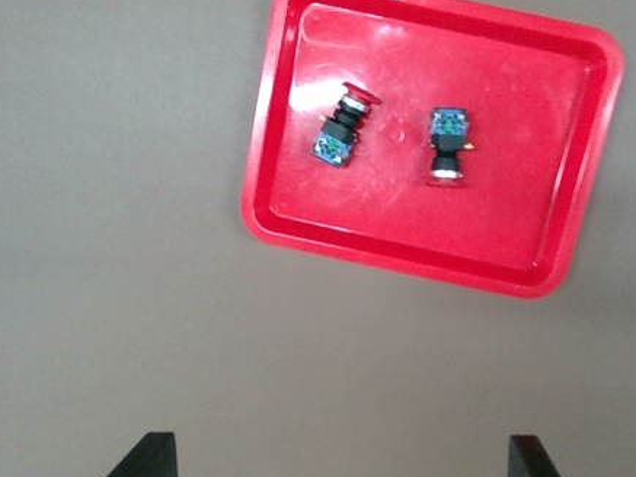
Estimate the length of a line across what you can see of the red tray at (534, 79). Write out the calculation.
Actual size ≈ 33.2 cm
Opposite edges: (258, 99), (595, 170)
Apparent size = √((595 − 258)² + (170 − 99)²) = 344 px
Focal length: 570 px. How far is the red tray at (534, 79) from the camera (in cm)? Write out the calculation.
Distance from the camera = focal length × actual size / apparent size = 570 × 33.2 / 344 = 55.0 cm
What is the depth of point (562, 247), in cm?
55.7
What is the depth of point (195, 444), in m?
0.655
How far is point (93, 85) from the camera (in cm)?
57.6
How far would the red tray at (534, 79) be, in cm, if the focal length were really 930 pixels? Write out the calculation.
Distance from the camera = focal length × actual size / apparent size = 930 × 33.2 / 344 = 89.8 cm
